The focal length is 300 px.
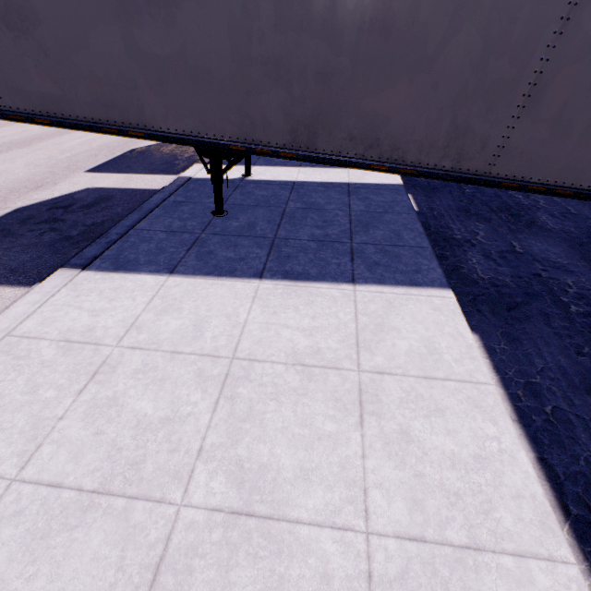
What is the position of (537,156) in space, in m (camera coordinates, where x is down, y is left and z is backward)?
(-1.96, -3.43, -4.18)

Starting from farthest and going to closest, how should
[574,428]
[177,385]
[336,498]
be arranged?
[574,428]
[177,385]
[336,498]

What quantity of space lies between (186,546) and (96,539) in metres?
0.57

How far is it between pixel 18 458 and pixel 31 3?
5.36 metres

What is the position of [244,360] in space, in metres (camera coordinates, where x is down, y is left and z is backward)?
(0.65, 0.51, -2.95)

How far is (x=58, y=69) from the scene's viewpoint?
4.21 meters

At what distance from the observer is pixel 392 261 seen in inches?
171

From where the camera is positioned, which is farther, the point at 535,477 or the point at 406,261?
the point at 406,261

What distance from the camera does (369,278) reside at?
13.2ft

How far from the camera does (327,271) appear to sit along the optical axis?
13.5 feet

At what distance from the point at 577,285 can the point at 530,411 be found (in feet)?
10.8

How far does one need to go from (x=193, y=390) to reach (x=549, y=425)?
3570 millimetres

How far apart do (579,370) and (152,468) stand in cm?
474

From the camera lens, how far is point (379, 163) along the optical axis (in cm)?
446

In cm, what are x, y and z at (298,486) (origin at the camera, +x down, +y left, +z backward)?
(135, -2, -210)

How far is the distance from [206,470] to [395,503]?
1.36 m

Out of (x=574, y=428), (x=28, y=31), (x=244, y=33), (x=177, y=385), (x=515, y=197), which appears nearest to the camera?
(x=177, y=385)

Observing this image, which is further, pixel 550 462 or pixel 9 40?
pixel 9 40

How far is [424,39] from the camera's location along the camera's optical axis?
11.6 feet

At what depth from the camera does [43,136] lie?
1168 cm

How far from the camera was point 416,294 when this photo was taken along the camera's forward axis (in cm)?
376

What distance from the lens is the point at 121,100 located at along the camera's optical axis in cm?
436

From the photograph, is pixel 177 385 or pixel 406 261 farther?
pixel 406 261
